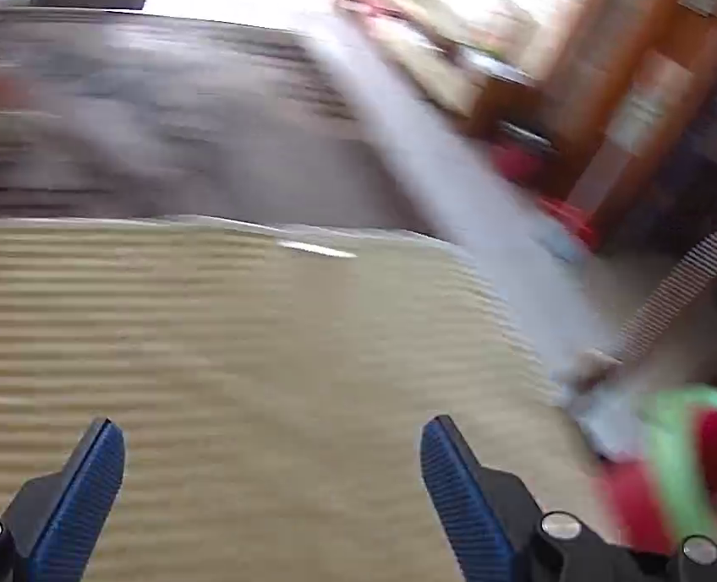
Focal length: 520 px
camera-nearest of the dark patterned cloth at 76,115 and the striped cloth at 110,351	the striped cloth
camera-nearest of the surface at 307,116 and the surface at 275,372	the surface at 275,372
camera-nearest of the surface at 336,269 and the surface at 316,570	the surface at 316,570
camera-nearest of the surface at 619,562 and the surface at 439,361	the surface at 619,562
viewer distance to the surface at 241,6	283.8cm
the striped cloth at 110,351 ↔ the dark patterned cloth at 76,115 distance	22.8cm
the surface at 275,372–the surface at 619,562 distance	21.2cm
